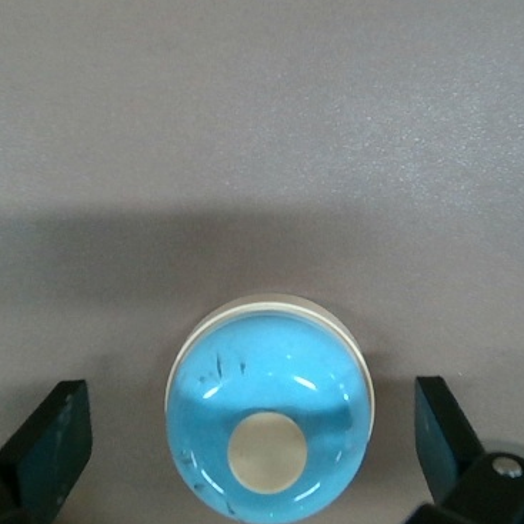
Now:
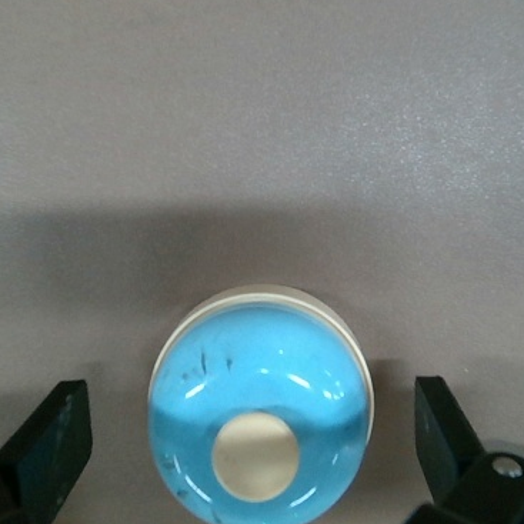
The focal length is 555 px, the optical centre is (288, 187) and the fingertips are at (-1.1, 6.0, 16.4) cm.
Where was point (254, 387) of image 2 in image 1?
[266, 389]
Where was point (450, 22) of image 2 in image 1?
[446, 49]
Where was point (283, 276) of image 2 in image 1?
[290, 286]
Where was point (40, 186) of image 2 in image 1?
[55, 196]
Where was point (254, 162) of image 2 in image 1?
[264, 179]
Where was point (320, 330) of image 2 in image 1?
[325, 336]
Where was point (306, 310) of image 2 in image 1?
[312, 318]
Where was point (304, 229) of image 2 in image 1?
[310, 242]
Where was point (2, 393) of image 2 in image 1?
[15, 389]
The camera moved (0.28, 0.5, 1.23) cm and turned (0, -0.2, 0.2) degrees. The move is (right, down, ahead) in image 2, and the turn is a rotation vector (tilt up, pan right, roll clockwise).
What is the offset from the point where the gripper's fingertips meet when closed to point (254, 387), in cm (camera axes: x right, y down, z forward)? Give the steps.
Same point in image 1: (266, 389)
Lens distortion: small, but the parallax is too slight for a reliable depth
Depth ~ 13.2 cm
Right of the camera = (x - centre x) * depth / focal length = (254 - 288) * 13.2 / 555 = -0.8 cm
Down from the camera = (y - centre y) * depth / focal length = (387 - 187) * 13.2 / 555 = 4.8 cm
Offset = (right, down, depth) - fingertips = (-0.8, 4.8, 13.2) - (-1.1, 6.0, 16.4) = (0.3, -1.2, -3.2) cm
If I closed now, would that point be between the fingertips? maybe
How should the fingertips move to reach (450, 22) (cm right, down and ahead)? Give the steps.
Same point in image 1: (446, 49)
Lens distortion: small
With the camera's turn undone = (446, 49) rotated by (0, 0.2, -0.2) degrees = (448, 48)
Parallax in y = 48 - 22 = 26 px
Pixels from centre = 48 - 187 = -139 px
Depth = (focal length * move down - pixels from centre * move ahead) / parallax = (555 * 0.5 - (-139) * 1.23) / 26 = (277.5 - (-170.97)) / 26 = 448.47 / 26 = 17.2 cm
Right of the camera = (x - centre x) * depth / focal length = (450 - 288) * 17.2 / 555 = 5.0 cm
Down from the camera = (y - centre y) * depth / focal length = (22 - 187) * 17.2 / 555 = -5.1 cm
Offset = (right, down, depth) - fingertips = (5.0, -5.1, 17.2) - (-1.1, 6.0, 16.4) = (6.1, -11.1, 0.8) cm
If I closed now, would that point be between the fingertips? no
